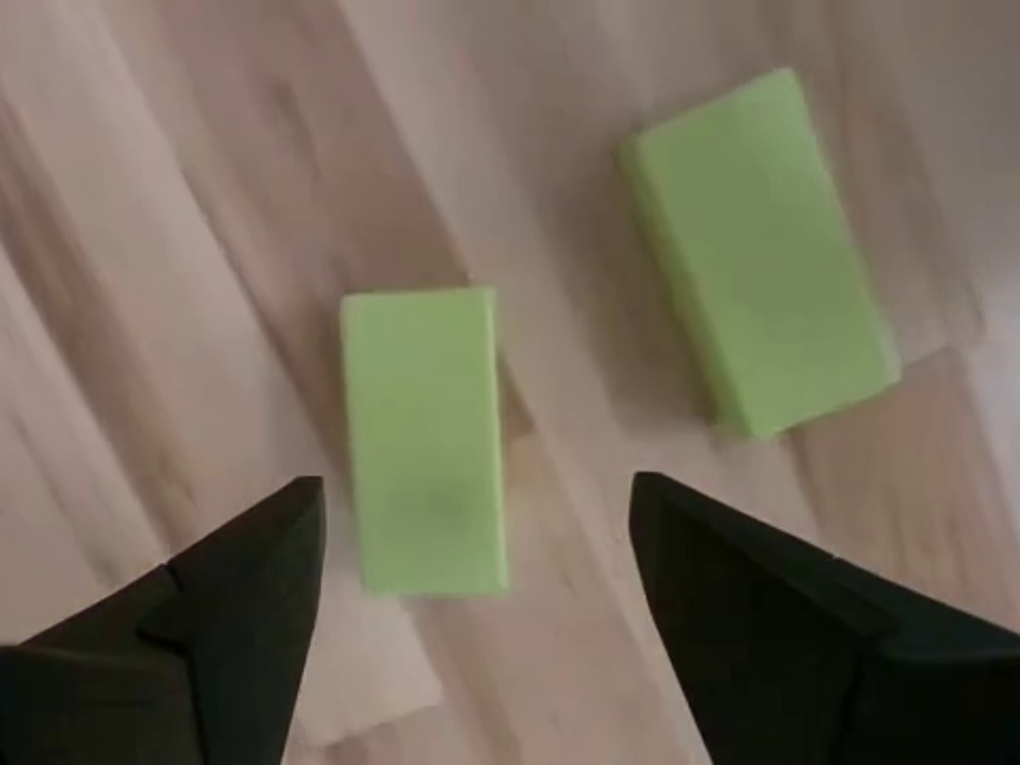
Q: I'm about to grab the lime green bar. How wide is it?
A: 3 centimeters
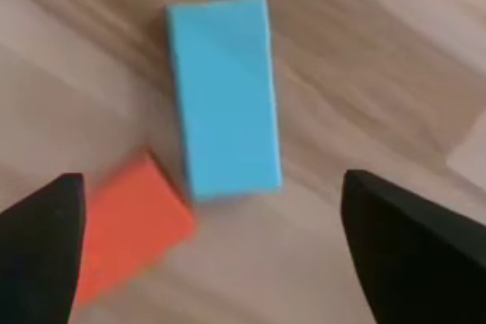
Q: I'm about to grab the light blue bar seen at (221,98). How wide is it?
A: 3 centimeters
